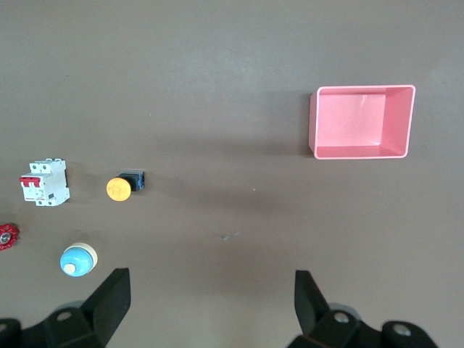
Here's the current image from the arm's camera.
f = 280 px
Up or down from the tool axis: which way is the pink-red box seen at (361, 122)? up
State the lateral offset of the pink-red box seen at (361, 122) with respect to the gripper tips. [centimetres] right by 23.7 centimetres
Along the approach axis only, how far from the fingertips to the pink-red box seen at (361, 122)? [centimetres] 33.7 centimetres
